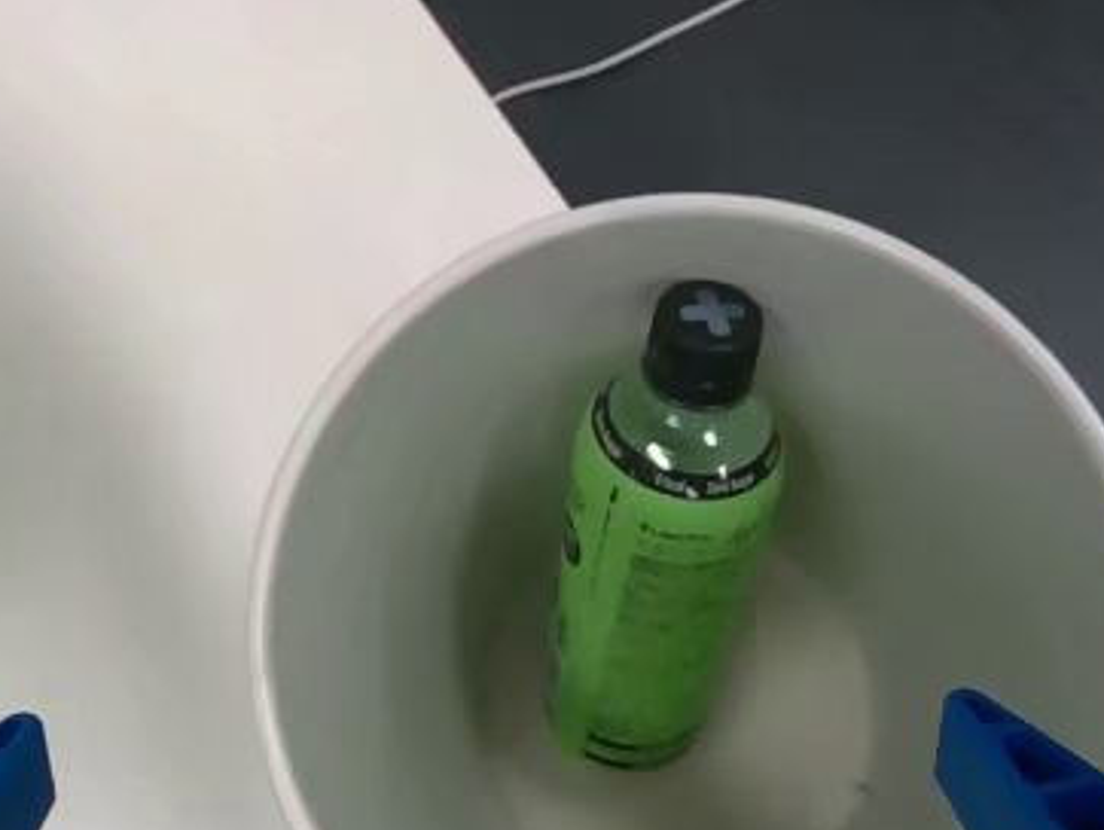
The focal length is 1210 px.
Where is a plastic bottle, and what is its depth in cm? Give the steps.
Pixel: (660, 581)
Edge pixels: (568, 512), (768, 539)
Size in the image = sqrt((768 - 568)^2 + (539 - 512)^2) = 202 px
True size: about 5.9 cm
Depth = focal length * true size / size in the image = 1210 * 5.9 / 202 = 35.3 cm
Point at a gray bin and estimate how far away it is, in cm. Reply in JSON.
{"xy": [391, 627], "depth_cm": 37.7}
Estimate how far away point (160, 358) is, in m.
0.581
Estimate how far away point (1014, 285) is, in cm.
128.7
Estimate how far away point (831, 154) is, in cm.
137.7
